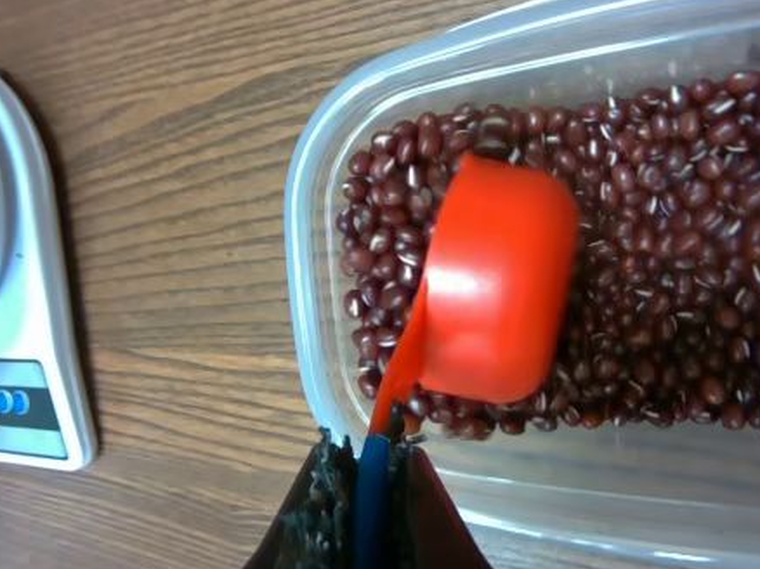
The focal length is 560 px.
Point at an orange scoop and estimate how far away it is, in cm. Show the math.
Pixel: (478, 342)
Opposite edges: (419, 289), (555, 336)
Size in the image = sqrt((555 - 419)^2 + (336 - 289)^2) = 144 px
Real size: about 3.5 cm
Distance = focal length * real size / size in the image = 560 * 3.5 / 144 = 13.6 cm
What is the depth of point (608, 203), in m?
0.152
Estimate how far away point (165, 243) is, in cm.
26.3
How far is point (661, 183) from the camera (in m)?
0.147
